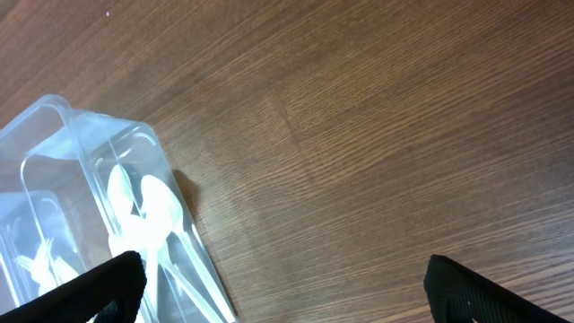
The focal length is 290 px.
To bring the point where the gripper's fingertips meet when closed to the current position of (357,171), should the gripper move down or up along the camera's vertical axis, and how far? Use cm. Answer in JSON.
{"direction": "up", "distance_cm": 2.5}

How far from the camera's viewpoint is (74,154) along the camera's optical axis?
12.43 inches

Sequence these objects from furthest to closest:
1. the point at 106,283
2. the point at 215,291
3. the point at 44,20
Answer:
the point at 44,20 → the point at 215,291 → the point at 106,283

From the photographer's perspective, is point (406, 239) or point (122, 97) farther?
point (122, 97)

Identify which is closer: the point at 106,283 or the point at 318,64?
the point at 106,283

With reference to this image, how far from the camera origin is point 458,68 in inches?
8.65

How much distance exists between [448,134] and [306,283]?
17.4cm

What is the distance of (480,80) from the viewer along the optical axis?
0.707ft

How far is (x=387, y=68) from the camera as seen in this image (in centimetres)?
23.6

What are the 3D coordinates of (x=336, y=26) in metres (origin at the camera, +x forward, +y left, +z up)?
(0.247, -0.045, 0.114)

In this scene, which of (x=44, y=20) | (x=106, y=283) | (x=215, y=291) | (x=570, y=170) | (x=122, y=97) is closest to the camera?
(x=106, y=283)

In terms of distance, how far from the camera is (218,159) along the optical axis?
11.30 inches

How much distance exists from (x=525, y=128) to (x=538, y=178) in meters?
0.037

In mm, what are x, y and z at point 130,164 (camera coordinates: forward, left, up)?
(316, 168, -4)

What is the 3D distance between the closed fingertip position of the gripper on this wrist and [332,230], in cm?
16.7

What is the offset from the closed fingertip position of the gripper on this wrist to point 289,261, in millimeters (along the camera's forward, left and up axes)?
(173, -5, -58)

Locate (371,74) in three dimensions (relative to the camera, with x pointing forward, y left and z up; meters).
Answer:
(0.240, -0.072, 0.071)

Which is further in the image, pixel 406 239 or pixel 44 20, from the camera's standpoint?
pixel 44 20

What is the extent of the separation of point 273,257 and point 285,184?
7.1cm

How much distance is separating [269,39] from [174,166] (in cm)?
15.9

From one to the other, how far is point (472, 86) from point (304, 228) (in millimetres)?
175

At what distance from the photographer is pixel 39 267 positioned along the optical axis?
0.371 meters

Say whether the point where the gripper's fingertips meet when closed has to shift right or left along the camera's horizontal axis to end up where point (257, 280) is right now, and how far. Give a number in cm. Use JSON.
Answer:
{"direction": "left", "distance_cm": 2.5}

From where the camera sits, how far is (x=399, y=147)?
235mm

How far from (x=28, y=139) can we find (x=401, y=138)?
322 millimetres

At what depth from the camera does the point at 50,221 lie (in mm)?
362

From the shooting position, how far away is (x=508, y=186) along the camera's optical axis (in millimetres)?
212
